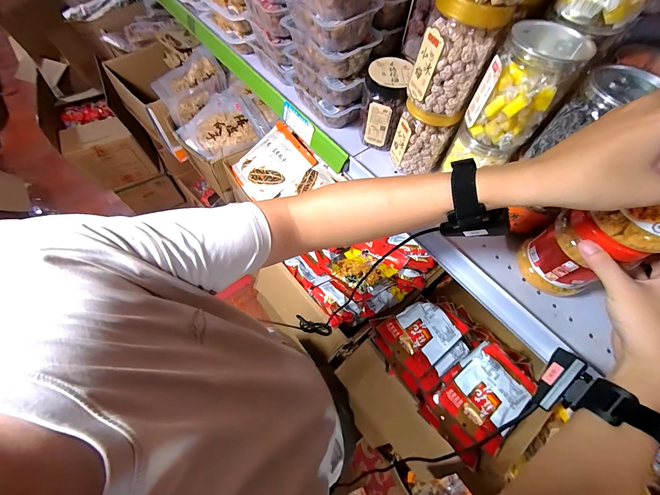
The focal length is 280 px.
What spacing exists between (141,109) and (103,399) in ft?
4.010

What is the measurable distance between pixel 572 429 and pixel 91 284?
0.446 meters

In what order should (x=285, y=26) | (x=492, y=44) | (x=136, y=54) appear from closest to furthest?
(x=492, y=44) → (x=285, y=26) → (x=136, y=54)

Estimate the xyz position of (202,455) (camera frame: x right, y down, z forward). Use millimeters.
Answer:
(-93, 151, 203)

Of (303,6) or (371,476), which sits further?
(371,476)

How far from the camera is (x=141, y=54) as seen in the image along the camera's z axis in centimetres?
115.2

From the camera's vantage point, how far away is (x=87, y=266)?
21.8 centimetres

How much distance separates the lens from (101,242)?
23.4 cm

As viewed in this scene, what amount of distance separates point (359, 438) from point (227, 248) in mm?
1185

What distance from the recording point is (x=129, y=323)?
0.218 metres

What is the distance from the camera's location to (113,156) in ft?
4.987

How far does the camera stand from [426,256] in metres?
0.834

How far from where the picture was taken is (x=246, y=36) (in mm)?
649

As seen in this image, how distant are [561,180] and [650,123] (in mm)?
63

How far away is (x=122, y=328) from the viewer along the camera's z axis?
212 millimetres

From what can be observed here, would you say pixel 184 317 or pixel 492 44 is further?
pixel 492 44

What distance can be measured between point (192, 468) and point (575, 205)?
0.361m

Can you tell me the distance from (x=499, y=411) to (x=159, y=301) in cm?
74.1

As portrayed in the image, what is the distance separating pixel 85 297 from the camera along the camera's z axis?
20.6 centimetres

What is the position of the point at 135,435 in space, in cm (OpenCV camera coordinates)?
(-11.7, 11.3, 16.8)

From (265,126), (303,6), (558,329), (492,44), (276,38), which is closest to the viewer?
(492,44)

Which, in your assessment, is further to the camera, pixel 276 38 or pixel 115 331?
pixel 276 38

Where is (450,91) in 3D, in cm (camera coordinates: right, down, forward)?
(15.9, -20.5, 36.8)
